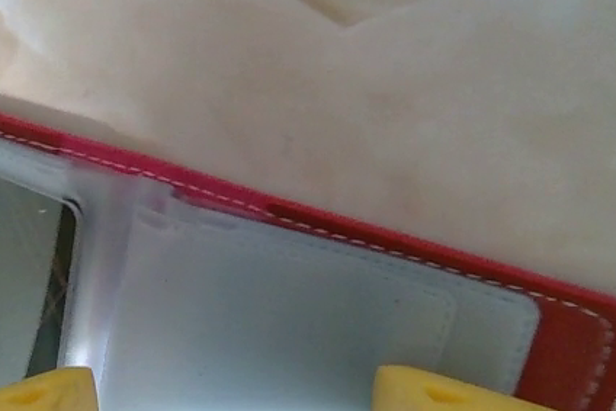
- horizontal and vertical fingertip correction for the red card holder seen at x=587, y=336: Right by 5.3 cm, up by 1.4 cm
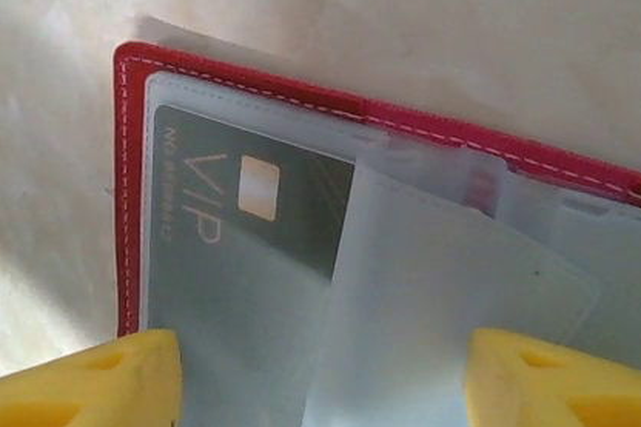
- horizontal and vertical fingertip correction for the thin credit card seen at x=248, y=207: Left by 1.4 cm, up by 1.0 cm
